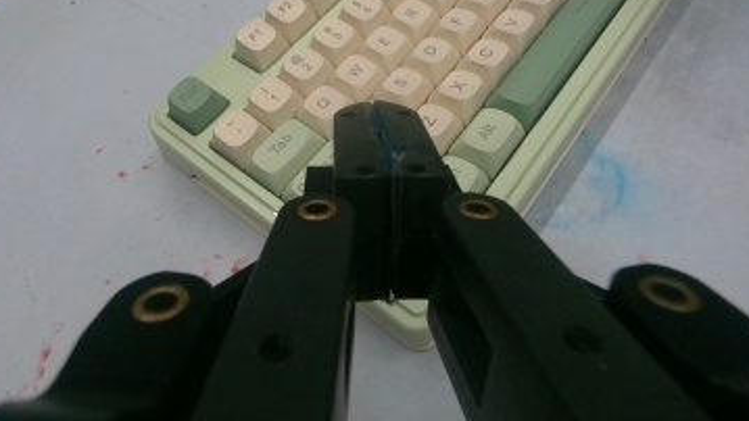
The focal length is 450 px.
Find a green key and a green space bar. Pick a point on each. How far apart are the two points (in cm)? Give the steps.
Green key: pixel (197, 103), depth ≈ 17.6 cm
Green space bar: pixel (524, 92), depth ≈ 16.0 cm
Offset across the image ≈ 12.1 cm
Depth offset = 17.6 − 16.0 = 1.6 cm
Total distance = √(offset across the image² + depth offset²) = √(12.1² + 1.6²) = 12.2 cm
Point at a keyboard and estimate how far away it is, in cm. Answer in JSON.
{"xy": [472, 19], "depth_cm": 18.1}
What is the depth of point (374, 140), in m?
0.10
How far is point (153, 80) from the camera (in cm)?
24.7
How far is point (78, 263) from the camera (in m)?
0.19
